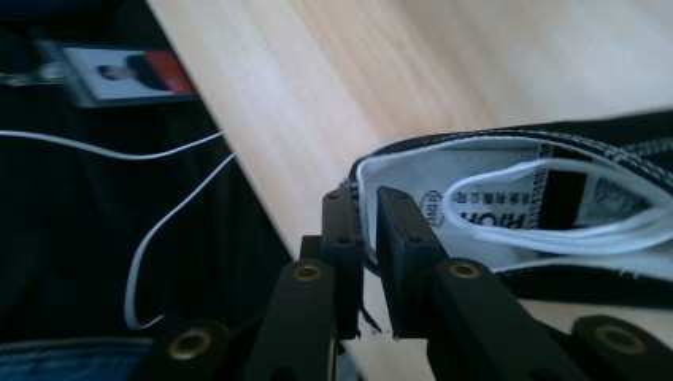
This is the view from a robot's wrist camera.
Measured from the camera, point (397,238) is 8 cm away.
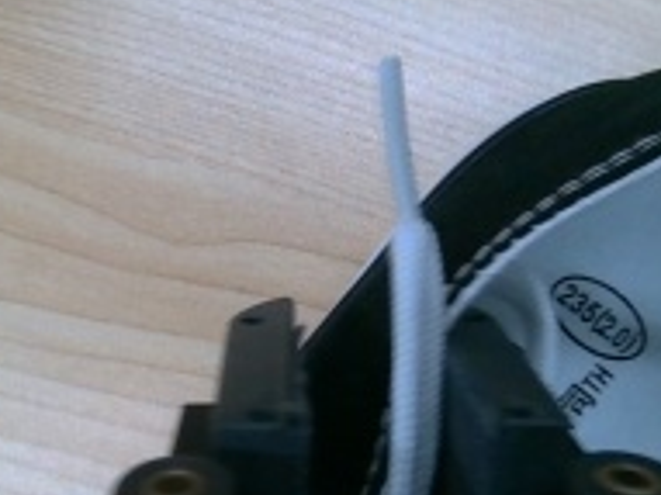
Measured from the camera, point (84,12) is 17 cm away.
